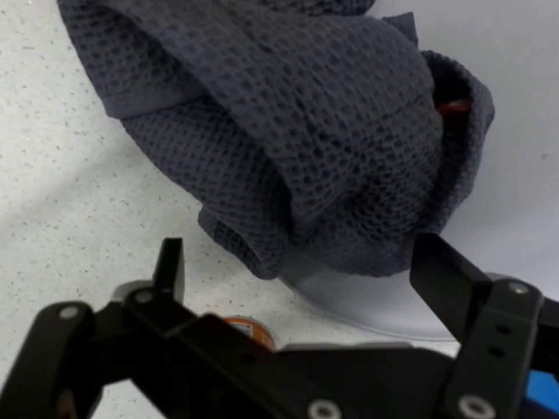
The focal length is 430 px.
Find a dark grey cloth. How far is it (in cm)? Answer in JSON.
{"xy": [308, 128], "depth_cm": 13.6}
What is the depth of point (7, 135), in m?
0.249
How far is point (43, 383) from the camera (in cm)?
8.2
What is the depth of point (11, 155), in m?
0.255
